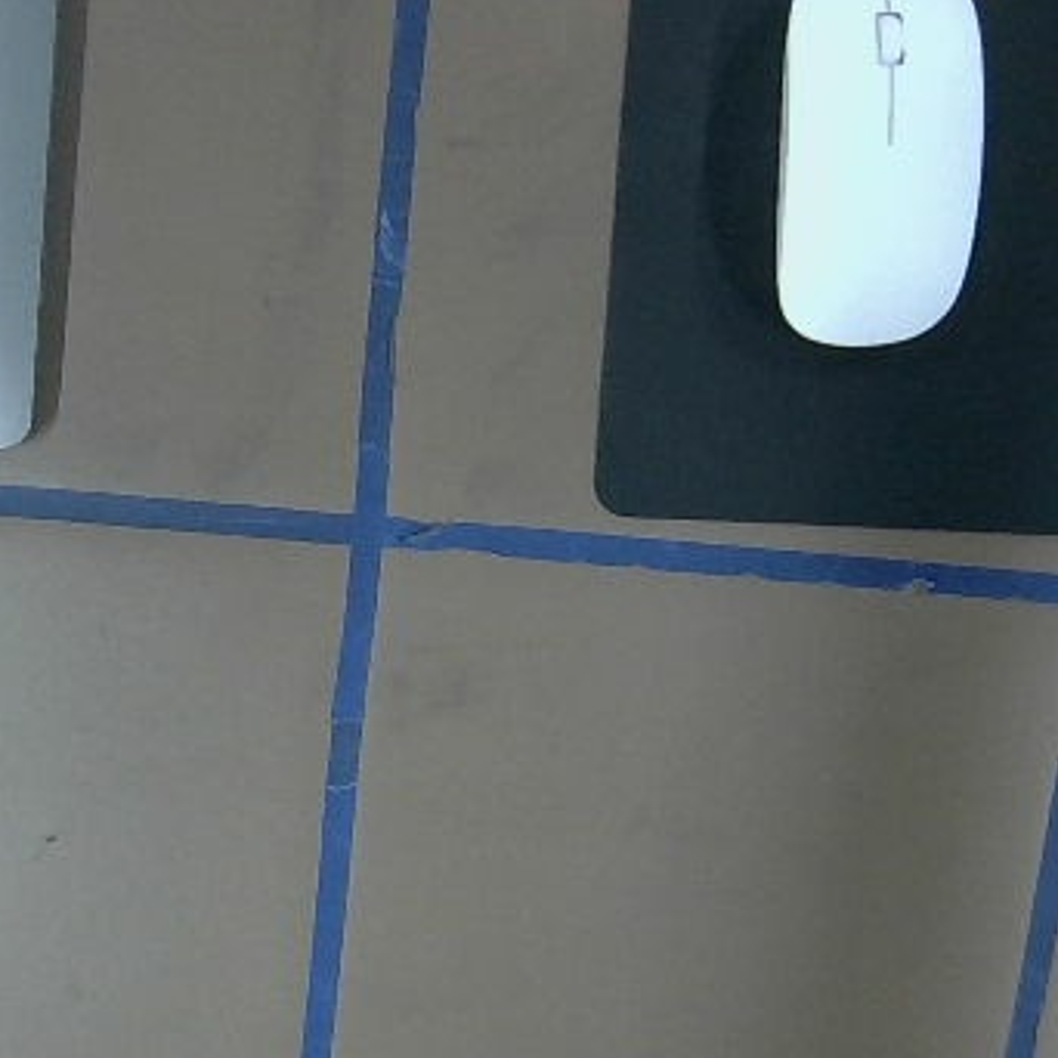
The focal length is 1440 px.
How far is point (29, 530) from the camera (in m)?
0.46
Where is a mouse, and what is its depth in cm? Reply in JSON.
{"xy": [886, 54], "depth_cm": 41.5}
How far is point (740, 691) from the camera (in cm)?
46.8
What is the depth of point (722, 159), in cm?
44.1
